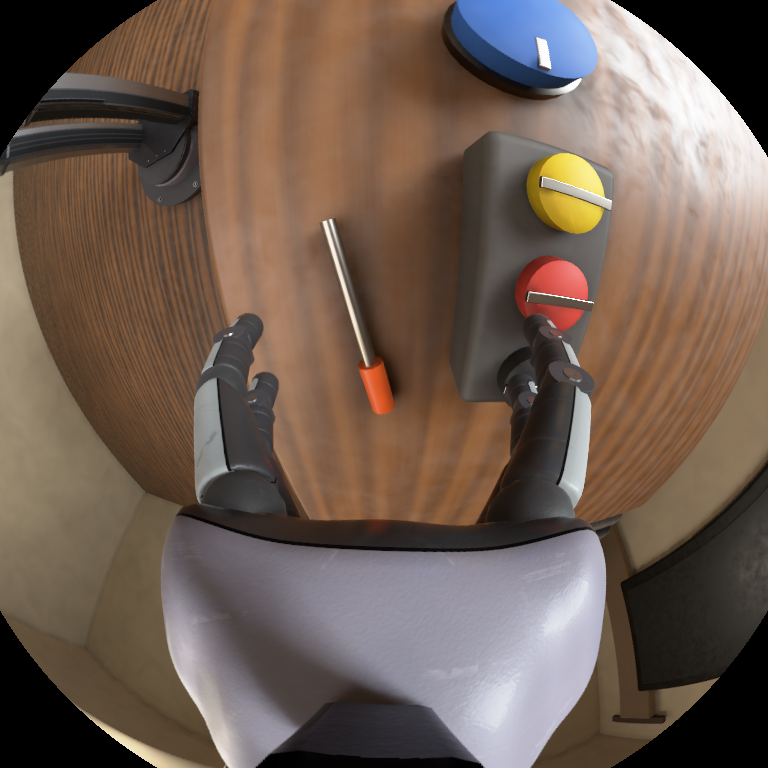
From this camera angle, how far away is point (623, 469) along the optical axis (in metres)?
0.350

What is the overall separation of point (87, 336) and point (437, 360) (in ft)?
7.939

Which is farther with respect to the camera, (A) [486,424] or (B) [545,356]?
(A) [486,424]

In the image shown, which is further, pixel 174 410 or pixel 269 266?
pixel 174 410

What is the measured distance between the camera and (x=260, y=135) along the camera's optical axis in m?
0.123

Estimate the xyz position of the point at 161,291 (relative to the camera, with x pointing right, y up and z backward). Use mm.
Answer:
(-1094, 455, -948)

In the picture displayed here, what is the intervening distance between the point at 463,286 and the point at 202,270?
1.193 metres

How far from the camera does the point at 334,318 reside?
216 millimetres

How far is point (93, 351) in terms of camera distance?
1163 mm

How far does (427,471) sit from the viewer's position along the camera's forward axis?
33.6cm

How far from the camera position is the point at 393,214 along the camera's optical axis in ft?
0.540

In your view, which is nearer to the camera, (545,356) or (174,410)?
(545,356)

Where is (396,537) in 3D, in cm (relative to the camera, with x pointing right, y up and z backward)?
(0.2, -2.1, -3.3)

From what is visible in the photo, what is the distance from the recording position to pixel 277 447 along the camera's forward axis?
322 millimetres

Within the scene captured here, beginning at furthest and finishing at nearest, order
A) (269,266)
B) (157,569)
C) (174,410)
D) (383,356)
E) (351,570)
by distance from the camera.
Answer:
1. (157,569)
2. (174,410)
3. (383,356)
4. (269,266)
5. (351,570)

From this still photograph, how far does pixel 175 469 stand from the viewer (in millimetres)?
1941

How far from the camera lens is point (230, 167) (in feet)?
0.446

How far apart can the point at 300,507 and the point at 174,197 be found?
7.453ft

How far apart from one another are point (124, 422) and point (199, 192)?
7.129 feet

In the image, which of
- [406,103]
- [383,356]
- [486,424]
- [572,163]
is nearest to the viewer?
[572,163]

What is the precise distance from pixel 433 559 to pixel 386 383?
207 mm

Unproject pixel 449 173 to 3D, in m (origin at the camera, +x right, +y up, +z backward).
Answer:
(0.046, 0.146, -0.143)

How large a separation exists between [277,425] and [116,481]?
3.956m
